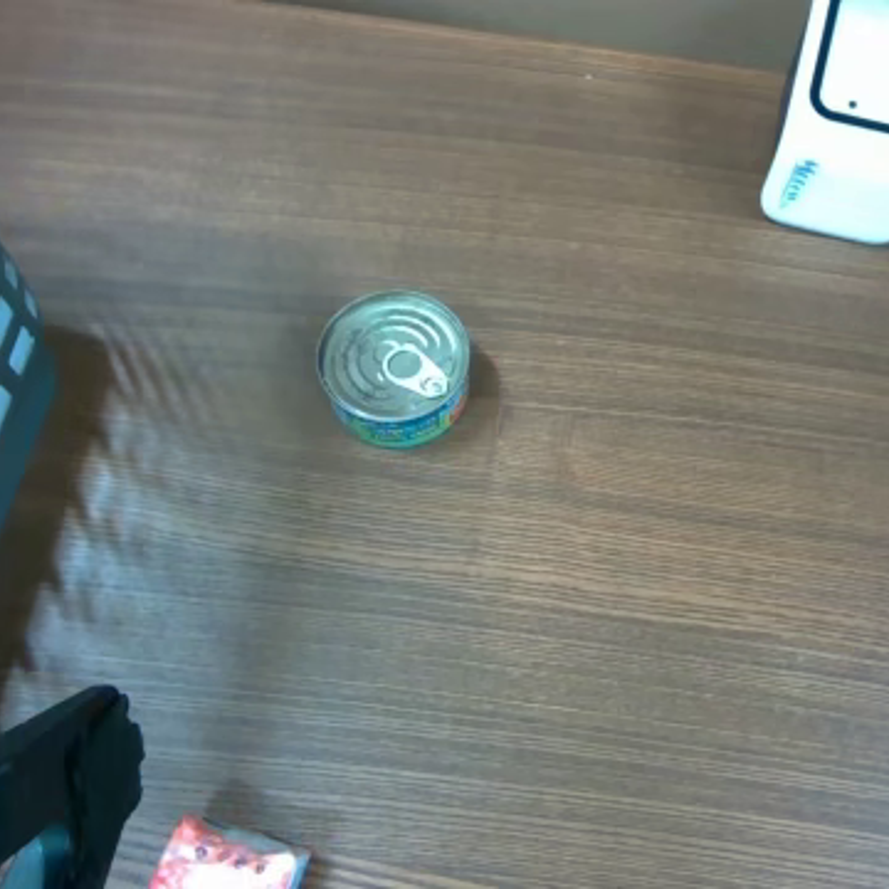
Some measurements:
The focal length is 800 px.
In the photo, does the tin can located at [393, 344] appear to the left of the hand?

Yes

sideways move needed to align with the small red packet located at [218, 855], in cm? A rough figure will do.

12cm to the left

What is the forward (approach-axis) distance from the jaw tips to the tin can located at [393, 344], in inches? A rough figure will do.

12in

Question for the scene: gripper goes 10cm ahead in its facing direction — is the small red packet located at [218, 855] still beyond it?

Yes

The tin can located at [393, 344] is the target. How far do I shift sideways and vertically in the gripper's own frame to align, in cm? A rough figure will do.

7cm to the left, 6cm down

